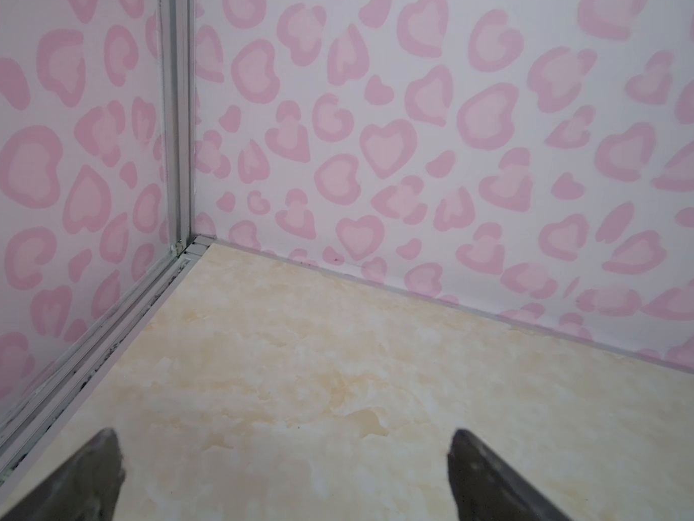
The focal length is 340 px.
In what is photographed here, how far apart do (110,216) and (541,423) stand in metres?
0.544

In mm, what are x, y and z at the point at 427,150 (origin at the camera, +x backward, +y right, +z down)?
(-481, 102, -137)

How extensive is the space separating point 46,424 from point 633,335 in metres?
0.756

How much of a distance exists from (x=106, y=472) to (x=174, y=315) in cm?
34.2

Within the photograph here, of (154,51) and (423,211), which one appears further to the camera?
(423,211)

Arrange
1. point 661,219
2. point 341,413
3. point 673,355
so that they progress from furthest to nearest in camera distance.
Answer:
1. point 673,355
2. point 661,219
3. point 341,413

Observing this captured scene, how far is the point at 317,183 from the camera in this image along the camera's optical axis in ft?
1.667

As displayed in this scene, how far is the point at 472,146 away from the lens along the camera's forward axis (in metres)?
0.476

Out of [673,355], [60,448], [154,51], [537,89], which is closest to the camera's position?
[60,448]

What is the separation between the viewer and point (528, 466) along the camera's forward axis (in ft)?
1.207

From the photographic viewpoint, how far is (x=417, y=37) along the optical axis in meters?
0.421

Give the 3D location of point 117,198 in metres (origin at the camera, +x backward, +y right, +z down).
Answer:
(-0.382, -0.290, -0.074)

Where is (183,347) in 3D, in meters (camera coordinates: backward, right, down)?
(-0.353, -0.183, 0.092)

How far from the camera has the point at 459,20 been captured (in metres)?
0.414

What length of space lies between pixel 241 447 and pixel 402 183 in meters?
0.373

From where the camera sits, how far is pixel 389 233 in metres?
0.539

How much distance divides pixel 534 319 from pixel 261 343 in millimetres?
429

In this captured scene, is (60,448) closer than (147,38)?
Yes

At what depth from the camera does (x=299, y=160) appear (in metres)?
0.495

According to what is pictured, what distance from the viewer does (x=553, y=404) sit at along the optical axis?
443mm

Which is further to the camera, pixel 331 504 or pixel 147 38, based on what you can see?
pixel 147 38

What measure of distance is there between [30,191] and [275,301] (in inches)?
11.57

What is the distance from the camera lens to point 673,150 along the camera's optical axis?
1.546 feet
